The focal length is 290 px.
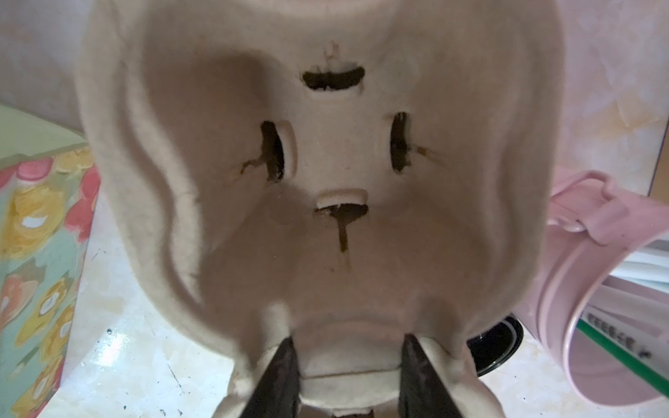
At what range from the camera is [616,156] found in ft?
0.715

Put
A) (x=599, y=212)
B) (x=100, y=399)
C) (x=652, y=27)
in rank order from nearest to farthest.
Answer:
1. (x=599, y=212)
2. (x=652, y=27)
3. (x=100, y=399)

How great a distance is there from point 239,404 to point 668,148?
32.9cm

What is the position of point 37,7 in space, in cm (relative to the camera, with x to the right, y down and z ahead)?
(-16.7, -10.7, 16.4)

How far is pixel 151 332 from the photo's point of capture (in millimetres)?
250

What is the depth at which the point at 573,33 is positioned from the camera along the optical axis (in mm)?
183

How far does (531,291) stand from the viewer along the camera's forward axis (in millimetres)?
143

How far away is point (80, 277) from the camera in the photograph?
22.6cm

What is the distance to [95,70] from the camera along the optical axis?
0.058m

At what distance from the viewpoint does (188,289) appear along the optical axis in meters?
0.083

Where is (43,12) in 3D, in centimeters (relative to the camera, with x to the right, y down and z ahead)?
(-16.5, -10.5, 16.5)

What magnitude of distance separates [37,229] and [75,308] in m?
0.110

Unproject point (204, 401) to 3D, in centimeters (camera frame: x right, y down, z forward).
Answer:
(-11.5, 16.0, 28.1)

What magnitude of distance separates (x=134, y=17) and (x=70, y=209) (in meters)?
0.172

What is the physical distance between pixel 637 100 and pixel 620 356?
0.687 feet

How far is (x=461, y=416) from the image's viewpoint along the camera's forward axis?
0.214 ft

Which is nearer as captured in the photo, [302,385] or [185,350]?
[302,385]

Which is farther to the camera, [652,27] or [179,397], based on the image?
[179,397]

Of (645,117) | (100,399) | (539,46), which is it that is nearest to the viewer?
(539,46)

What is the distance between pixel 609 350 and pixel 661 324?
19mm

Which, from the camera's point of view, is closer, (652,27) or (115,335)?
(652,27)

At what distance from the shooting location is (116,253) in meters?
0.222

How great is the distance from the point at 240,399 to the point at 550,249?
0.140 metres
